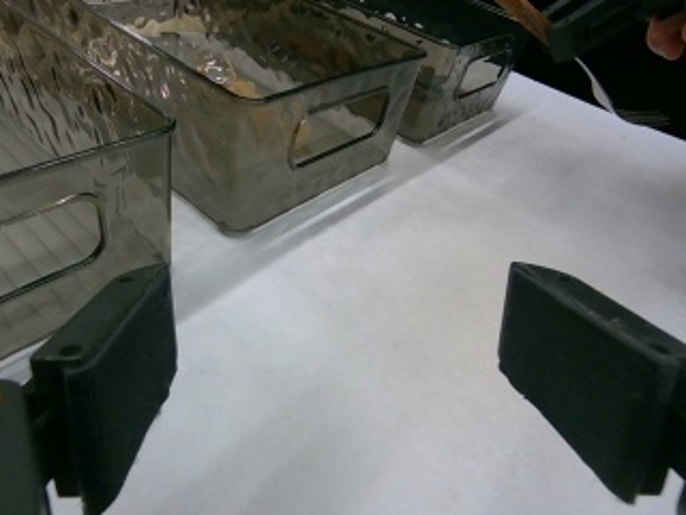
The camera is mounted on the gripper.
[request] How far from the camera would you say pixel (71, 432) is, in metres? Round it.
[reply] Around 0.06 m.
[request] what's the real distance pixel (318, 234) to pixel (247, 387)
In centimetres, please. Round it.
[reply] Around 10 cm.
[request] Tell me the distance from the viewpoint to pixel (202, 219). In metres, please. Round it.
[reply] Around 0.25 m.
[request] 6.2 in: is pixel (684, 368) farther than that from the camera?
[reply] No.
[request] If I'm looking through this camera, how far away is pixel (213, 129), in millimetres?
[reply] Around 209 mm.
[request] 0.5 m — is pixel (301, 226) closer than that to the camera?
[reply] Yes.
